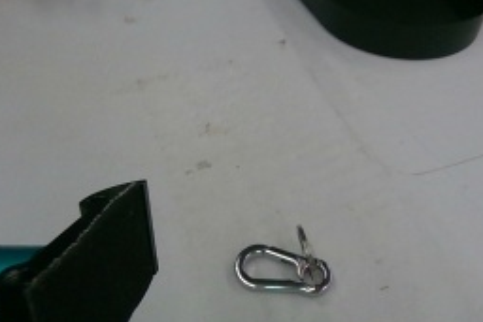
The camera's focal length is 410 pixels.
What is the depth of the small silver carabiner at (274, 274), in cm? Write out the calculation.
True span ≈ 3.8 cm
Endpoints: (245, 286), (315, 258)
Span in pixels = √((315 − 245)² + (286 − 258)²) = 75 px
Distance = focal length × true span ÷ span in pixels = 410 × 3.8 ÷ 75 = 20.8 cm
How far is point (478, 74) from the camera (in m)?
0.323
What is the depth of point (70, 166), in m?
0.247
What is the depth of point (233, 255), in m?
0.212
